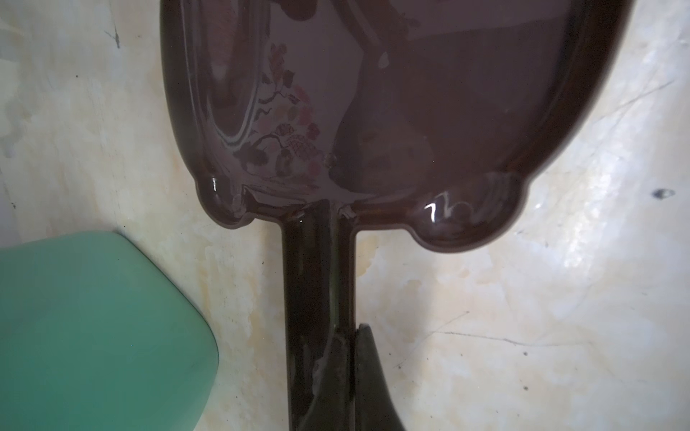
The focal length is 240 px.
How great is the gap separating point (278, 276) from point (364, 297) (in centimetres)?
5.9

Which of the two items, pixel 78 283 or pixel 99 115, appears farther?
pixel 99 115

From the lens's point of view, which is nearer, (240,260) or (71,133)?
(240,260)

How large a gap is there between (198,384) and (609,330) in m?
0.250

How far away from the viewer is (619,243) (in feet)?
0.288

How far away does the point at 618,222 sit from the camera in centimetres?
8.7

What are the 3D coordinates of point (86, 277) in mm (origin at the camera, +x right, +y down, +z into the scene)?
(-184, 48, 169)

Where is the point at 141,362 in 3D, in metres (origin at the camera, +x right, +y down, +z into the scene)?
(-0.134, 0.094, 0.155)

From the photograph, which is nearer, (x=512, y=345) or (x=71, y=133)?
(x=512, y=345)

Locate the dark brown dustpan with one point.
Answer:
[410, 112]

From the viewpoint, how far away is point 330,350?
0.260 feet

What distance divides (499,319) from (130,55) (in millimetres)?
266

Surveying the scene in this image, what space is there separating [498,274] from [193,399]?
23.0cm

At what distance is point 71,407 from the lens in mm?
125

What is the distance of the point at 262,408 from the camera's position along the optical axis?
0.199m

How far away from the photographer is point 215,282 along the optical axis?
184 mm

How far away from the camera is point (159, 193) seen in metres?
0.185

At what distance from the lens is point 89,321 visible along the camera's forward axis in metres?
0.151
